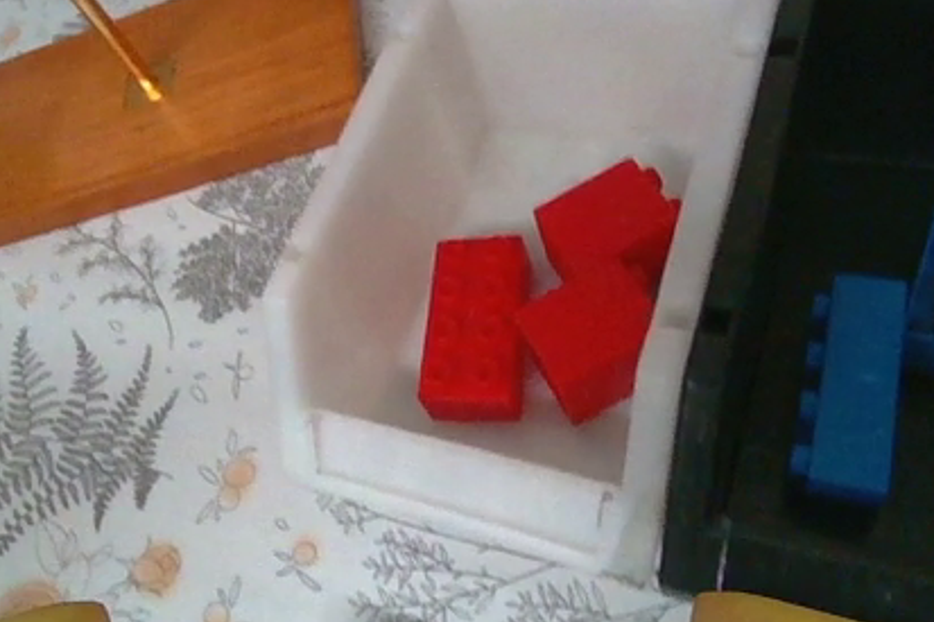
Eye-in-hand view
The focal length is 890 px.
1. Considering true physical size, which is larger: the white tray at (523, 80) or the red lego at (471, 365)?
1. the red lego 2. the white tray
2
2. Hey, how would you shift the red lego at (471, 365) so it ends up where the white tray at (523, 80) is? Use the camera's left/right, up/down and forward/back.
1. right: 2.4 centimetres, down: 10.5 centimetres and forward: 4.5 centimetres 2. right: 2.4 centimetres, up: 10.5 centimetres and forward: 4.5 centimetres 3. left: 2.4 centimetres, up: 10.5 centimetres and forward: 4.5 centimetres 4. left: 2.4 centimetres, down: 10.5 centimetres and forward: 4.5 centimetres
2
